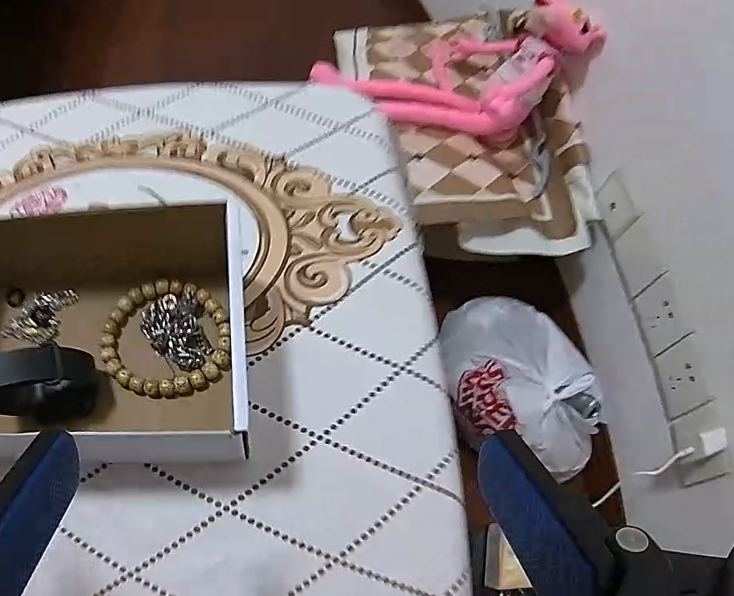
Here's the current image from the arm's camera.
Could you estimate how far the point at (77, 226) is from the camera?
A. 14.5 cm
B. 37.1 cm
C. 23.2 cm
C
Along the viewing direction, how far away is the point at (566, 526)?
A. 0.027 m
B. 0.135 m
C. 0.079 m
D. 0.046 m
C
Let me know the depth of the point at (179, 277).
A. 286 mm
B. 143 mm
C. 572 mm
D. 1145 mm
A
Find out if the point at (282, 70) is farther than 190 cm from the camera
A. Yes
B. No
B
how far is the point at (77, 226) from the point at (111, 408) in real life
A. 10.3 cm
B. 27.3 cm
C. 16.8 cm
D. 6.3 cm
A
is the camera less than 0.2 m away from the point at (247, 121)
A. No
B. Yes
A
